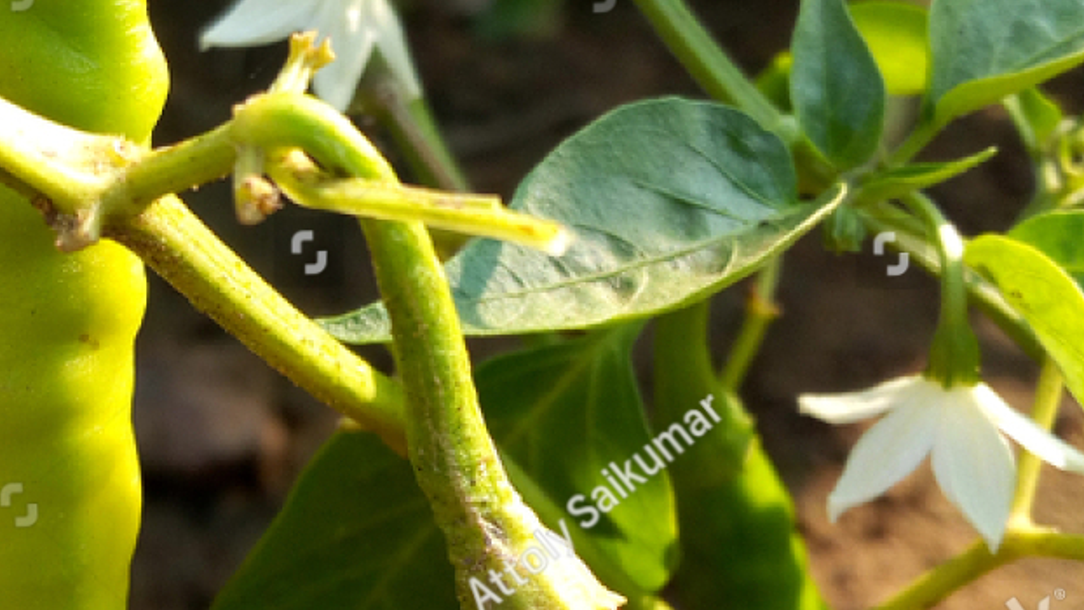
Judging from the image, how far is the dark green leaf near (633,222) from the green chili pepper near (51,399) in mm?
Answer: 44mm
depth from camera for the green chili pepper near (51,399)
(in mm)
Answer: 194mm
